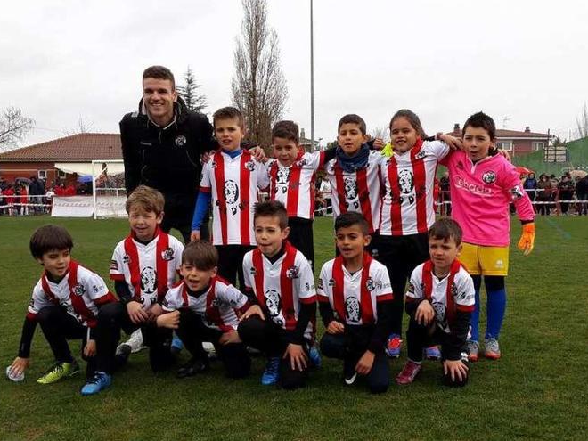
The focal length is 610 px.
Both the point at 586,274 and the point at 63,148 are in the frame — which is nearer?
the point at 586,274

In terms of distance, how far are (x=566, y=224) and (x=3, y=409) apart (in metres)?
16.7

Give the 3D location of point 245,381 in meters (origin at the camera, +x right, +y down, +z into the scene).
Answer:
(-0.33, 1.09, 4.14)

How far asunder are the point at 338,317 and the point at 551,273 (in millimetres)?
5248

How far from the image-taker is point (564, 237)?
1359 centimetres

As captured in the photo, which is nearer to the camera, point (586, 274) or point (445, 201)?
point (586, 274)

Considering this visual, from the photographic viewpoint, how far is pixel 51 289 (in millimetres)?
4162

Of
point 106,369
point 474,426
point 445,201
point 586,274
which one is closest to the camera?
point 474,426

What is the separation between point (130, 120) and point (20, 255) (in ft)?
24.7

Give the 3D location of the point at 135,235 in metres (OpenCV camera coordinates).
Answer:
(-1.12, 0.11, 4.36)

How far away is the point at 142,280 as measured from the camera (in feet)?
14.2

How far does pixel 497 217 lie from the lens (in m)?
4.63

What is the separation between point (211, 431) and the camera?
3249 millimetres

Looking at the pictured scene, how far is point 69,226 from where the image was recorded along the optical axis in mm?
18631

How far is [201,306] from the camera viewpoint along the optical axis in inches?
167

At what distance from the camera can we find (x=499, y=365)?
14.3 ft

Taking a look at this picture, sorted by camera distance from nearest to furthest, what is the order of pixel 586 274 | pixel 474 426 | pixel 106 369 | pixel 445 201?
pixel 474 426, pixel 106 369, pixel 586 274, pixel 445 201

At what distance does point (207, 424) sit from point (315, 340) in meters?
1.88

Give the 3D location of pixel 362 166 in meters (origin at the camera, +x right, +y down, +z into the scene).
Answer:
(0.52, -0.42, 4.72)

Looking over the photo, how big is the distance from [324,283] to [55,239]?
182cm

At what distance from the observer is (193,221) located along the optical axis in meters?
4.89

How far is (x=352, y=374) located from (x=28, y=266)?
24.2ft

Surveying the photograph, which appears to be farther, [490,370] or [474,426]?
[490,370]
